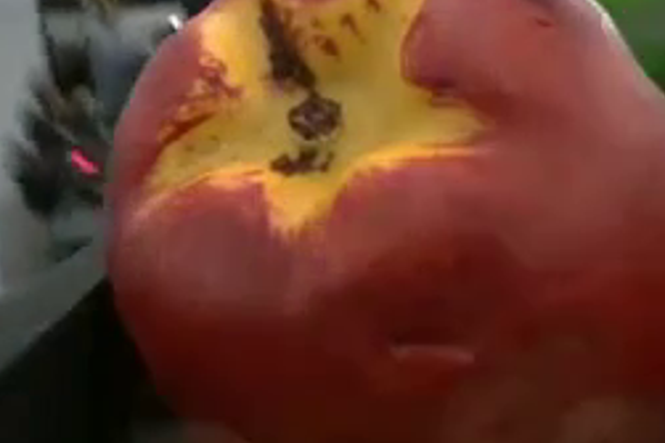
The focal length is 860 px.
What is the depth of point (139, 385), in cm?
9.6
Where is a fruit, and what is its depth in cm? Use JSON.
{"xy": [425, 242], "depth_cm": 7.4}
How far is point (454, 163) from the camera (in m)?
0.078
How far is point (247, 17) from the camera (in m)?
0.090
